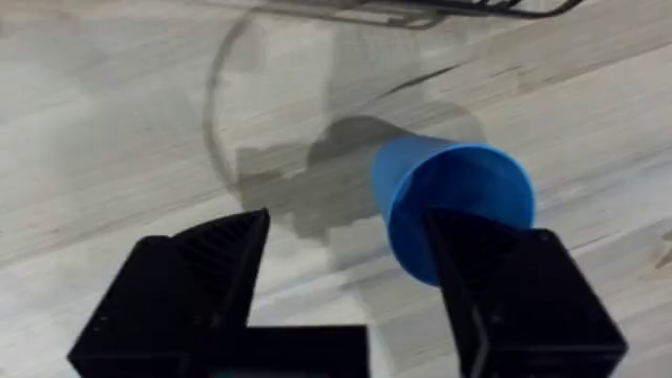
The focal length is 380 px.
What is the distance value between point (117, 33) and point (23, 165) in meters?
0.110

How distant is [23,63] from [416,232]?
10.58 inches

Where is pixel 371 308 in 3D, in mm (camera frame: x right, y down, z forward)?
(25, 102, 314)

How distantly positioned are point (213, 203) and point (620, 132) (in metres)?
0.313

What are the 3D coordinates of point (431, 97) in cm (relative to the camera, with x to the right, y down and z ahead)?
(6.4, -6.2, 27.4)

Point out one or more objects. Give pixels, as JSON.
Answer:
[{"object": "fallen sky-blue cup", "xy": [447, 205]}]

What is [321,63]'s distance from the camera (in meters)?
0.260

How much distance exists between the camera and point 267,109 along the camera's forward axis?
0.264 m

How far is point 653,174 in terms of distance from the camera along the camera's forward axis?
31.0cm

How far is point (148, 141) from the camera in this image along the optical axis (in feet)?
0.856

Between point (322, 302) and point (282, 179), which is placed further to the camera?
point (322, 302)

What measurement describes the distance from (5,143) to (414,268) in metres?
0.272

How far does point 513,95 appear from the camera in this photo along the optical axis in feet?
0.919

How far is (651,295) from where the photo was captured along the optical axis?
13.44 inches

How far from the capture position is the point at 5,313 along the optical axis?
28.1cm

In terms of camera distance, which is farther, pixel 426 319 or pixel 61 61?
pixel 426 319

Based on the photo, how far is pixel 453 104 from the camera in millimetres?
277

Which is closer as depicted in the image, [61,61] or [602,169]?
[61,61]
